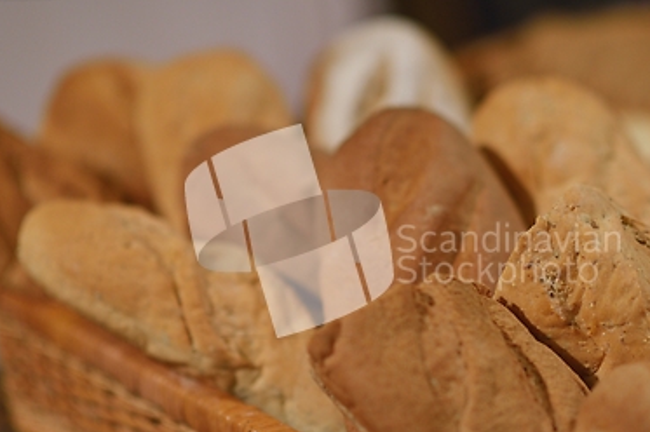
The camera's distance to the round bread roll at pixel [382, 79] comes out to 83.7cm.
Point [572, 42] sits 106.4cm from the camera.
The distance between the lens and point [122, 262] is 58.2cm.
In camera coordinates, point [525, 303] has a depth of 51.4cm.
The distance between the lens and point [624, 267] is 50.1cm.
